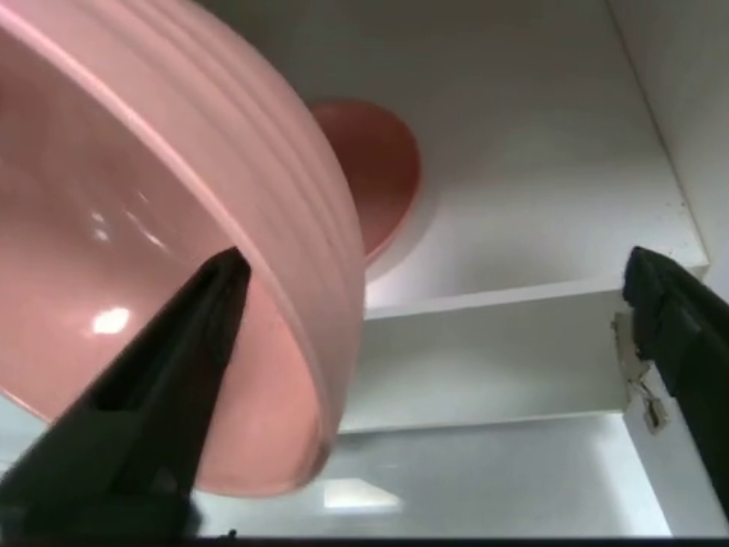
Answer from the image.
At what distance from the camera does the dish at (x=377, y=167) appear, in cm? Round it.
32

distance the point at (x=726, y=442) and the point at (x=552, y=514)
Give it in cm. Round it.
55

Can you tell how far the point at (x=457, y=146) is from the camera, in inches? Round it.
13

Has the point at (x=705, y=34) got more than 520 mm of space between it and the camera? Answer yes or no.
no

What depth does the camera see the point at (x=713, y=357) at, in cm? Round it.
8

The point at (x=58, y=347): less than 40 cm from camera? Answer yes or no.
yes

